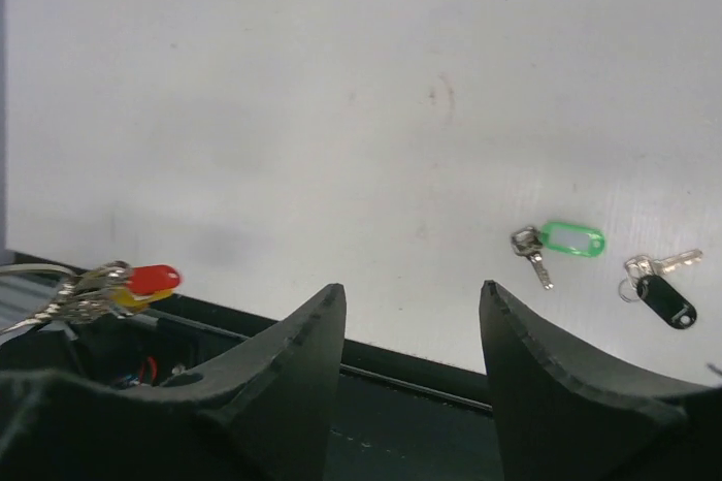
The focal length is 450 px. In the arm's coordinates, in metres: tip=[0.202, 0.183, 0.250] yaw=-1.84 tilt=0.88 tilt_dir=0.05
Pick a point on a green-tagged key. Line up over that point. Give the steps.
Green-tagged key: at (573, 238)
Spot straight below the gripper: (515, 244)
Gap right in the picture ≈ 0.045 m
Gap up in the picture ≈ 0.005 m
Picture right, in the arm's axes = (cos(yaw), sin(yaw)) = (cos(-1.84), sin(-1.84)) = (-0.266, -0.964)
Picture up, in the arm's axes = (-sin(yaw), cos(yaw)) = (0.964, -0.266)
Move = gap right * picture right + gap up * picture up = 0.045 * (-0.266, -0.964) + 0.005 * (0.964, -0.266) = (-0.007, -0.045) m
Target = tip + move = (0.202, 0.183) + (-0.007, -0.045) = (0.195, 0.138) m
Distance to move = sqrt((-0.007)^2 + (-0.045)^2) = 0.046 m
Lined up before the move (within 0.02 m)? 0.046 >= 0.02, so no
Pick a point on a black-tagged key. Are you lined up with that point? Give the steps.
Black-tagged key: at (656, 292)
Spot straight below the gripper: (515, 244)
Gap right in the picture ≈ 0.105 m
Gap up in the picture ≈ -0.033 m
Picture right, in the arm's axes = (cos(yaw), sin(yaw)) = (cos(-1.84), sin(-1.84)) = (-0.266, -0.964)
Picture up, in the arm's axes = (-sin(yaw), cos(yaw)) = (0.964, -0.266)
Move = gap right * picture right + gap up * picture up = 0.105 * (-0.266, -0.964) + (-0.033) * (0.964, -0.266) = (-0.060, -0.092) m
Target = tip + move = (0.202, 0.183) + (-0.060, -0.092) = (0.142, 0.091) m
Distance to move = sqrt((-0.060)^2 + (-0.092)^2) = 0.110 m
Lined up (within 0.02 m)? 0.110 >= 0.02, so no
